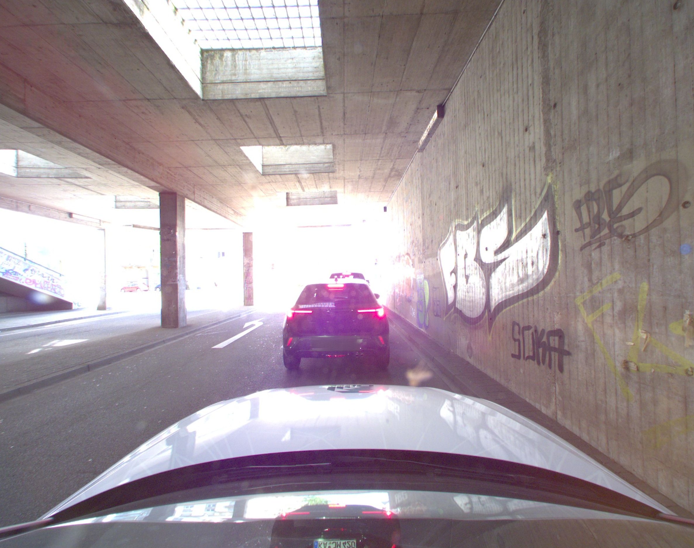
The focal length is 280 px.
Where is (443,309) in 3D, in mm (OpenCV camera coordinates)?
(2044, 743, 6015)

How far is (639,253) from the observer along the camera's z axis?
1.98 meters

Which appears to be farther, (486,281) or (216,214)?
(216,214)

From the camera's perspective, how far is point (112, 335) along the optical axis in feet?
26.3

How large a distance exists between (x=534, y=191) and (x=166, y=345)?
7.53 m

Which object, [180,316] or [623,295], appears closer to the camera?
[623,295]

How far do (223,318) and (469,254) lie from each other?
9.13 m

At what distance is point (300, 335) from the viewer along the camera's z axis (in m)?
4.37

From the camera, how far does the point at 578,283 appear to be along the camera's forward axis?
250 centimetres

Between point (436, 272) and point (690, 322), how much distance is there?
4.64 metres

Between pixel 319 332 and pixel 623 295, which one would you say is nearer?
pixel 623 295

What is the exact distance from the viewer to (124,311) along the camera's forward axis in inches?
615

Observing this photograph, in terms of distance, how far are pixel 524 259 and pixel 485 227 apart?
3.34ft

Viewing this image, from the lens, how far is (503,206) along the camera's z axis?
3.64 m

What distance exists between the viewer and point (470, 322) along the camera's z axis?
466 centimetres

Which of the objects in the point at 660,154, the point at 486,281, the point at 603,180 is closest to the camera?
the point at 660,154

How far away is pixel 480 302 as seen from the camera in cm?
434

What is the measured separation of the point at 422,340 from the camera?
21.3 ft

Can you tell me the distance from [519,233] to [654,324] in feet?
5.43

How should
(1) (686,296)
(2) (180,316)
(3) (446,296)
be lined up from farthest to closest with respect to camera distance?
(2) (180,316) → (3) (446,296) → (1) (686,296)

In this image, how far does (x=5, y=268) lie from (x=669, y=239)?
20.2 metres

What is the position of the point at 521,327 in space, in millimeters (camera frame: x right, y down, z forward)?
(2054, 627, 3331)

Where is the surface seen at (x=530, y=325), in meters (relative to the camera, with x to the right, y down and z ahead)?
(2.03, 0.56, 3.12)
